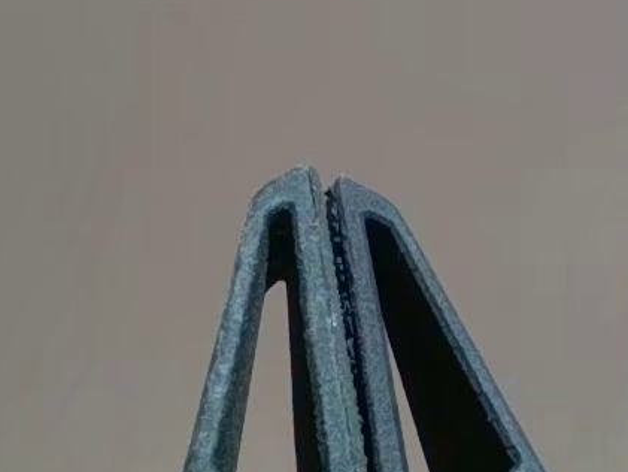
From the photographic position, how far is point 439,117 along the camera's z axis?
471mm

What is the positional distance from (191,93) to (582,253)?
0.21 metres

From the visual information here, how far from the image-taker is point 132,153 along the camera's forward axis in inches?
20.19

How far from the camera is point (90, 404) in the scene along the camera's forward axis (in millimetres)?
619

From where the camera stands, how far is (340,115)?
1.575 feet

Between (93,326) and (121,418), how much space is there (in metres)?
0.07

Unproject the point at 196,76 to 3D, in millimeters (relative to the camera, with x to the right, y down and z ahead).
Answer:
(-61, -79, 483)

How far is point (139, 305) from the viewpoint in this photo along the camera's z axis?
0.57 metres

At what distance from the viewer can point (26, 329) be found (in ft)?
1.96

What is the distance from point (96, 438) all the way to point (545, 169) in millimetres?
347

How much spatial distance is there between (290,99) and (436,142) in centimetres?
7.5

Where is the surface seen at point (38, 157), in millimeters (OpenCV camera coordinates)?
(-155, -42, 526)

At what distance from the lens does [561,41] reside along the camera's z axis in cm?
44.1

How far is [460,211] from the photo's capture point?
1.620ft

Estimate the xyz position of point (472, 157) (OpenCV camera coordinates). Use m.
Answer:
(0.075, -0.037, 0.478)

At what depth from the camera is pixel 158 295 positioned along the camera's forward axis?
0.56 metres

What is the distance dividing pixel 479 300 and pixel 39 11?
273mm
